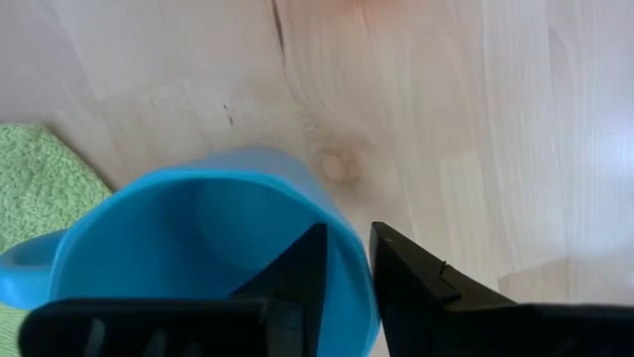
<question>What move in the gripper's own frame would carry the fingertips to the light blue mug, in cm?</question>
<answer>left by 7.2 centimetres, down by 1.6 centimetres, forward by 2.8 centimetres</answer>
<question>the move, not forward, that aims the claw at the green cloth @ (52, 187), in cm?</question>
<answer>left by 13.8 centimetres, up by 0.1 centimetres</answer>
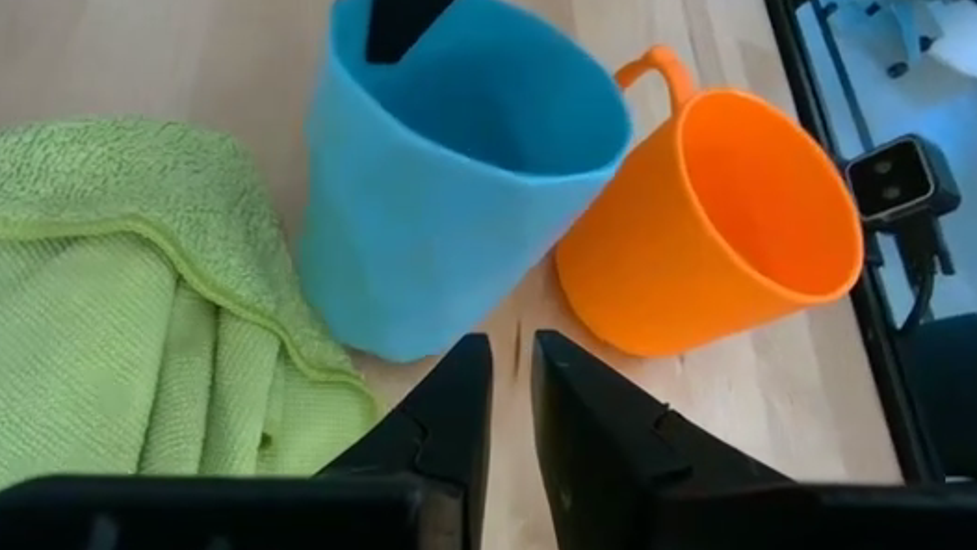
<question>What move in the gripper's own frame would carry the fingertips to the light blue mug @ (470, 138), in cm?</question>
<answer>left by 0.2 centimetres, up by 2.0 centimetres, forward by 11.3 centimetres</answer>
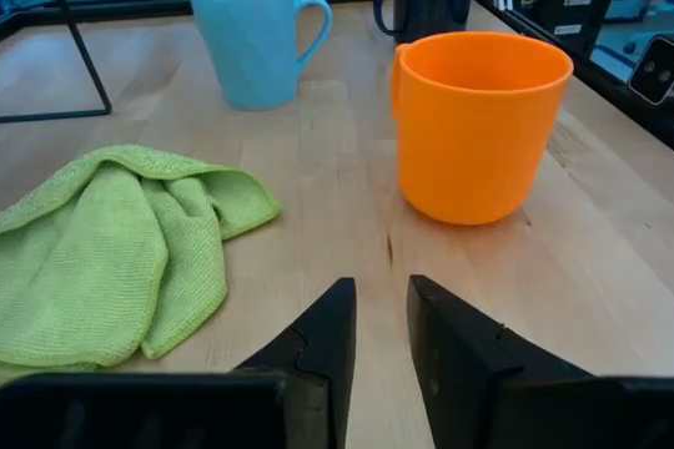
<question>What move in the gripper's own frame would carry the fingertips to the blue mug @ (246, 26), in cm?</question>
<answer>left by 8.4 centimetres, up by 9.8 centimetres, forward by 26.3 centimetres</answer>
